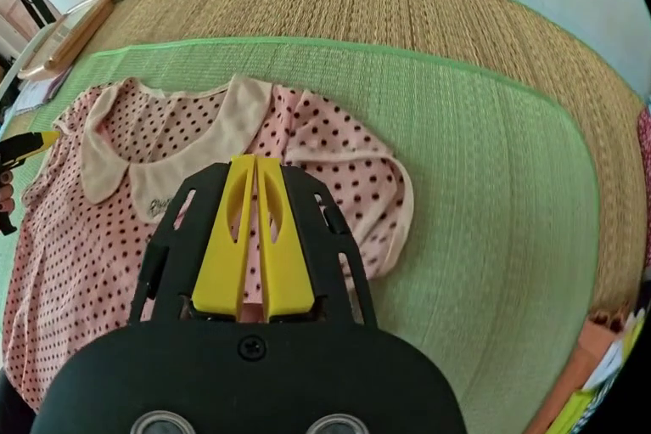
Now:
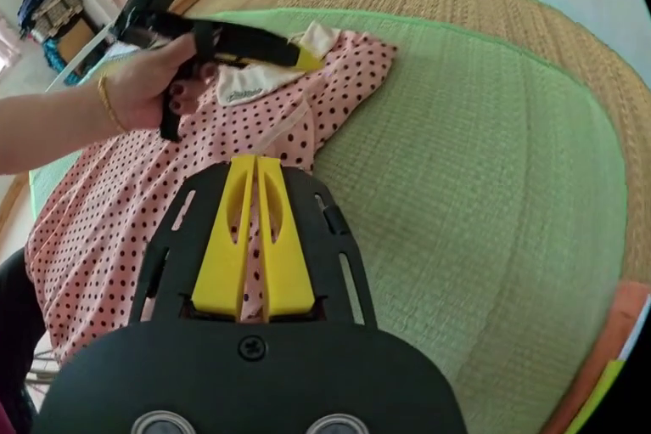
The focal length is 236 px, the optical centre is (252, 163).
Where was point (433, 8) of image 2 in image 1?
[387, 24]
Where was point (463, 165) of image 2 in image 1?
[446, 264]
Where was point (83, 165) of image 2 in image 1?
[21, 278]
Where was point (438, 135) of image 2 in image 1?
[418, 233]
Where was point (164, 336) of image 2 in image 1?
on the gripper
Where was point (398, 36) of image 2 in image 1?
[353, 76]
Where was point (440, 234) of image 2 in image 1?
[423, 345]
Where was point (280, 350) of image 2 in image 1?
on the gripper
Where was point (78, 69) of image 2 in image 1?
out of view
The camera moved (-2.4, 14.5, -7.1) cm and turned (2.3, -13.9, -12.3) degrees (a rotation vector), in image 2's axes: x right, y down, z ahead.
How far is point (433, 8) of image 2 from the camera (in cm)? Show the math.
Match in image 1: (387, 24)
Lens distortion: too large to triangulate
Estimated depth ≈ 31.6 cm
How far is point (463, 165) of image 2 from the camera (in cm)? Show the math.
Match in image 1: (446, 264)
Lens distortion: too large to triangulate
Estimated depth ≈ 19.1 cm
